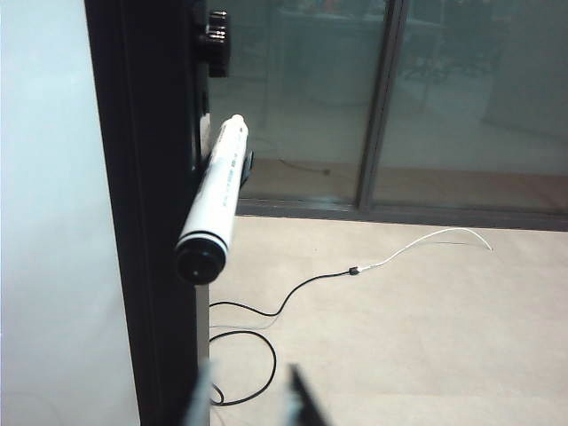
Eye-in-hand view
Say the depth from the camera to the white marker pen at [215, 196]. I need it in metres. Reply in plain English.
0.14 metres or so.

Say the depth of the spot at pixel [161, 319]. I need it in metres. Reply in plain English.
0.19 metres or so.

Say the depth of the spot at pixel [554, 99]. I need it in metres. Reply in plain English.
1.48 metres or so.

